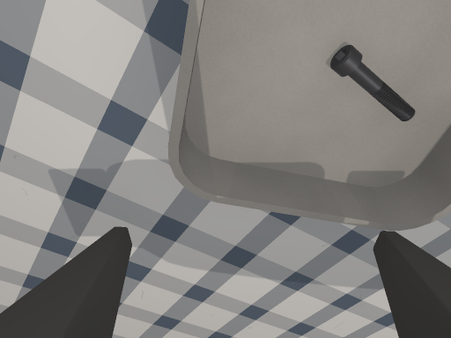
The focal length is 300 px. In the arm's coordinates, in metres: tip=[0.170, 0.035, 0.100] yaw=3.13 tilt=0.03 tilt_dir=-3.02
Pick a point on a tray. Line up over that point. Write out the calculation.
Tray: at (315, 117)
Where the gripper would land: (248, 195)
Offset right in the picture ≈ 0.024 m
Offset up in the picture ≈ 0.044 m
Picture right, in the arm's axes = (cos(yaw), sin(yaw)) = (cos(3.13), sin(3.13)) = (-1.000, 0.012)
Picture up, in the arm's axes = (-sin(yaw), cos(yaw)) = (-0.012, -1.000)
Move = offset right × picture right + offset up × picture up = 0.024 × (-1.000, 0.012) + 0.044 × (-0.012, -1.000) = (-0.025, -0.044) m
Target = tip + move = (0.170, 0.035) + (-0.025, -0.044) = (0.145, -0.009) m
Distance to move = √((-0.025)² + (-0.044)²) = 0.051 m
Lined up already (within 0.02 m)? 0.051 ≥ 0.02, so no
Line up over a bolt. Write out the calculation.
Bolt: at (370, 82)
Where the gripper would land: (248, 195)
Offset right in the picture ≈ 0.038 m
Offset up in the picture ≈ 0.061 m
Picture right, in the arm's axes = (cos(yaw), sin(yaw)) = (cos(3.13), sin(3.13)) = (-1.000, 0.012)
Picture up, in the arm's axes = (-sin(yaw), cos(yaw)) = (-0.012, -1.000)
Move = offset right × picture right + offset up × picture up = 0.038 × (-1.000, 0.012) + 0.061 × (-0.012, -1.000) = (-0.039, -0.061) m
Target = tip + move = (0.170, 0.035) + (-0.039, -0.061) = (0.131, -0.026) m
Distance to move = √((-0.039)² + (-0.061)²) = 0.072 m
Lined up already (within 0.02 m)? 0.072 ≥ 0.02, so no
